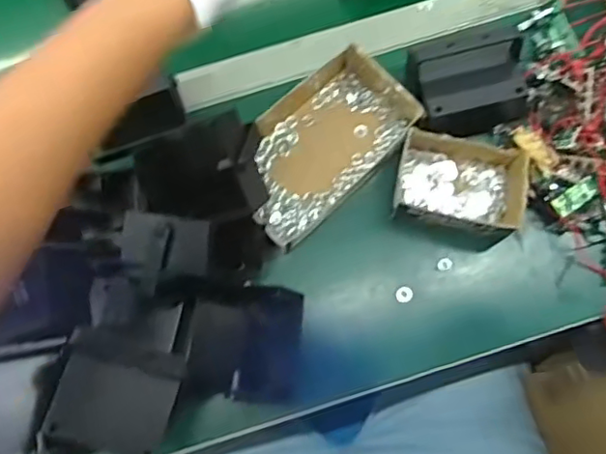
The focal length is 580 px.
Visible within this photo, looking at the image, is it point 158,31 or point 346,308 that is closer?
point 158,31

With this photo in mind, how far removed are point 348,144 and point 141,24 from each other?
26.7cm

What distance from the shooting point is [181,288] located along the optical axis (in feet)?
1.56

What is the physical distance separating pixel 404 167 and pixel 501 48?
0.14 meters

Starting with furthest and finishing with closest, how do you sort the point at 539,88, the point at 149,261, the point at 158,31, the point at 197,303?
the point at 539,88 → the point at 197,303 → the point at 149,261 → the point at 158,31

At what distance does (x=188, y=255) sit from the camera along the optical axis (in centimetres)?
41.8

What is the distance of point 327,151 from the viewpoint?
1.772 ft

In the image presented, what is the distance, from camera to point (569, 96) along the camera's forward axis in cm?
52.5

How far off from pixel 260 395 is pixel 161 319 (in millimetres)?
116

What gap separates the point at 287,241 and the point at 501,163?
20.6 centimetres

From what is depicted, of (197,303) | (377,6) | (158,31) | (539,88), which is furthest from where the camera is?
(377,6)

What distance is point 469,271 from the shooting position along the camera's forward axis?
515mm

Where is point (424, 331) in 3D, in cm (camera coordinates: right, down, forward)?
(10.7, 9.2, 51.2)

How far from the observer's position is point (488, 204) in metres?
0.52

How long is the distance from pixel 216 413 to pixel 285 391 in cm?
6.5

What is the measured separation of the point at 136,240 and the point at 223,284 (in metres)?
0.09

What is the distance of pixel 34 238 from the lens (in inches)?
11.38

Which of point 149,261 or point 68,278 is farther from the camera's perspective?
point 68,278

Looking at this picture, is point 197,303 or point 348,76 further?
point 348,76

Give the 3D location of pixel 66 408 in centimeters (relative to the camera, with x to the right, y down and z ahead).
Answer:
(-17.2, 13.2, 41.5)

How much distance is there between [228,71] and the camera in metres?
0.56

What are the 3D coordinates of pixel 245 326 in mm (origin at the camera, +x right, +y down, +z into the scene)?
(-51, 87, 506)

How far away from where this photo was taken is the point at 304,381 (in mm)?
522
